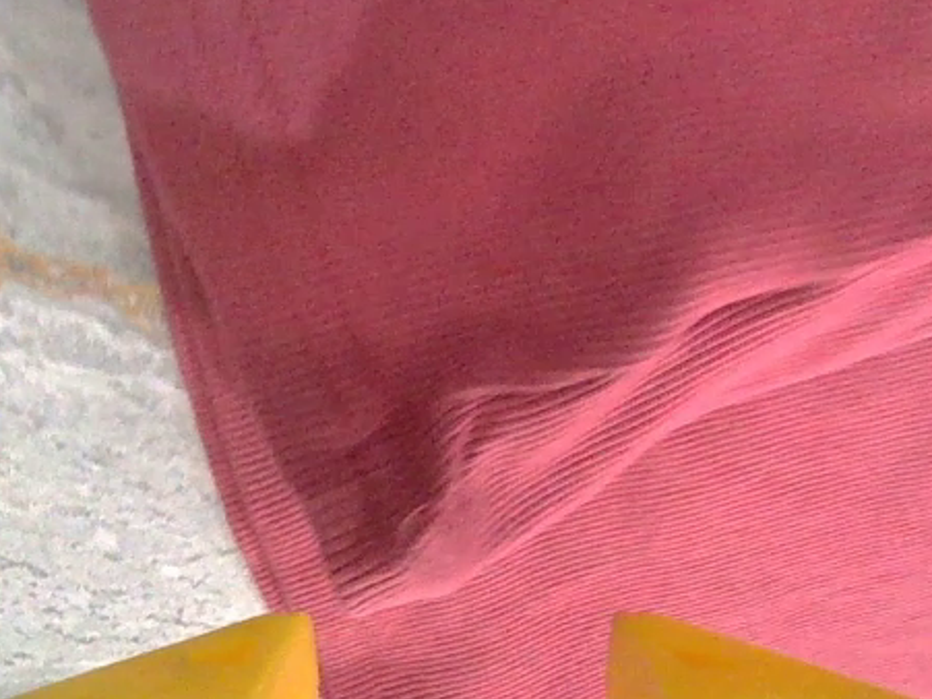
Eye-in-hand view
Operator: How far in the gripper's pointing direction does the ribbed red cloth at (627, 216) lie beyond the fingertips, in mm? Roughly is fine.
Robot: 44 millimeters
Operator: The ribbed red cloth at (627, 216) sits on which side of the fingers, left or right?
Robot: right
Operator: In the wrist cam, what up/down offset separates the end effector's pointing axis from the ribbed red cloth at (627, 216), in mm? Roughly is fine.
Robot: up by 39 millimeters
